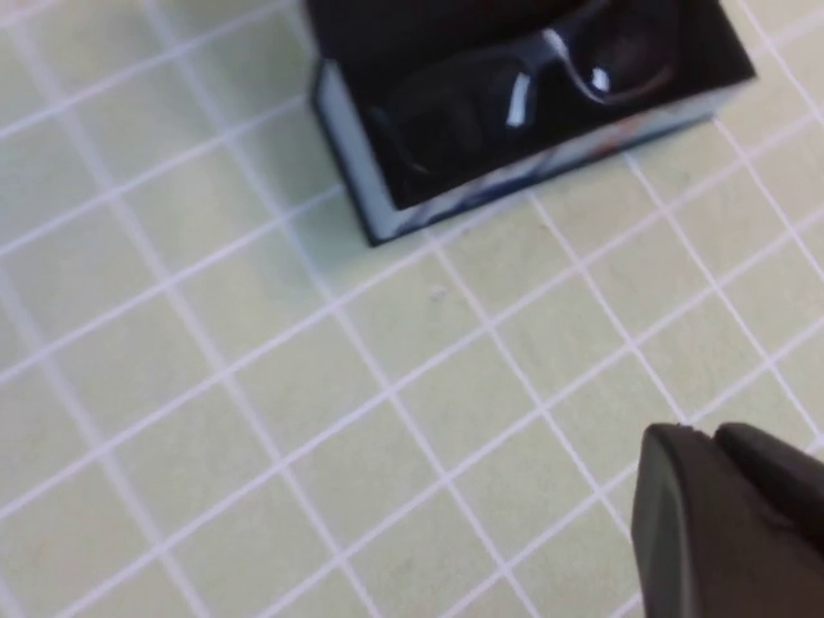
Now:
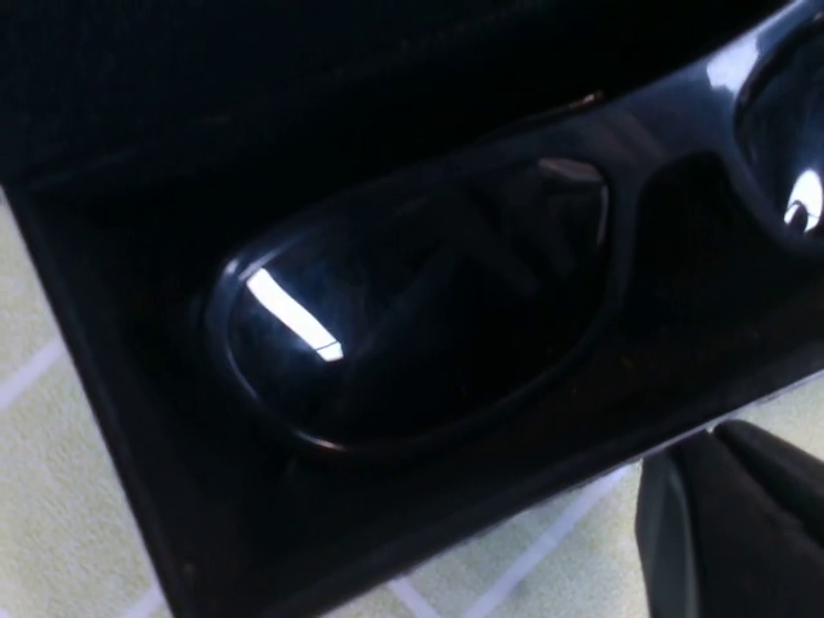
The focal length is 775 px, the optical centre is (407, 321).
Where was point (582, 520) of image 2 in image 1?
[495, 219]
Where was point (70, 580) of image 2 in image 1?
[282, 192]
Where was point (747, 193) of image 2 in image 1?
[569, 69]
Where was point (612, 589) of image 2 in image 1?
[503, 249]
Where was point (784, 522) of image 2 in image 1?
on the gripper
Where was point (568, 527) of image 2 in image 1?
[489, 221]
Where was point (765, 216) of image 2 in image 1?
[574, 77]
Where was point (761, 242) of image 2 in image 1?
[571, 84]
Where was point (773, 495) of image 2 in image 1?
on the gripper
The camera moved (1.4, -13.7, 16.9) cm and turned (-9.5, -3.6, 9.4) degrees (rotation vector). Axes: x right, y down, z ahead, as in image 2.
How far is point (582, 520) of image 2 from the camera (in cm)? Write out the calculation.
Same point in image 1: (495, 219)
Lens distortion: small
With the camera's turn undone = (495, 219) rotated by (9.5, 3.6, -9.4) degrees = (519, 65)
Disparity in y = 65 − 520 = -455 px
Pixels from centre = 65 − 321 = -256 px
Depth = (focal length × move down − pixels from centre × move ahead) ÷ disparity = (775 × (-13.7) − (-256) × 16.9) ÷ (-455) = (-10617.5 − (-4326.4)) ÷ (-455) = -6291.1 ÷ (-455) = 13.8 cm
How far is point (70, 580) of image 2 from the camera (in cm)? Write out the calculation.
Same point in image 1: (282, 192)
Lens distortion: small
With the camera's turn undone = (282, 192) rotated by (9.5, 3.6, -9.4) degrees = (297, 77)
Disparity in y = 77 − 580 = -503 px
Pixels from centre = 77 − 321 = -244 px
Depth = (focal length × move down − pixels from centre × move ahead) ÷ disparity = (775 × (-13.7) − (-244) × 16.9) ÷ (-503) = (-10617.5 − (-4123.6)) ÷ (-503) = -6493.9 ÷ (-503) = 12.9 cm
